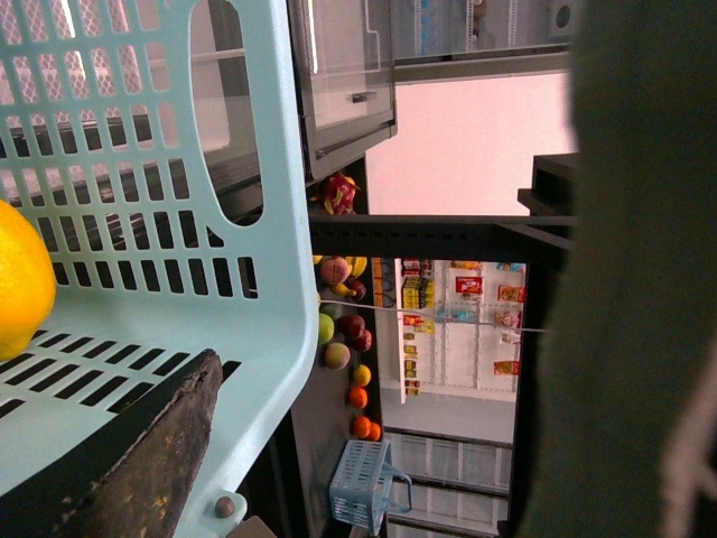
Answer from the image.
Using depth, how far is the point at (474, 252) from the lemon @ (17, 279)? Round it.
Going straight from the point at (474, 252) to the lemon @ (17, 279) covers 21 in.
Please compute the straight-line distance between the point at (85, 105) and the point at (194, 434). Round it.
The real-world distance between the point at (85, 105) and the point at (194, 434) is approximately 9 in.
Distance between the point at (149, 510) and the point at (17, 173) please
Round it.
The distance from the point at (149, 510) to the point at (17, 173) is 10 in.
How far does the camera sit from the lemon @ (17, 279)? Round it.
The distance from the camera to the lemon @ (17, 279) is 8 in.
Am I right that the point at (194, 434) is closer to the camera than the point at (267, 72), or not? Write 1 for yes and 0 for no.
1
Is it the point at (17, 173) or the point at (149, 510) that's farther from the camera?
Between the point at (17, 173) and the point at (149, 510), the more distant from the lens is the point at (17, 173).
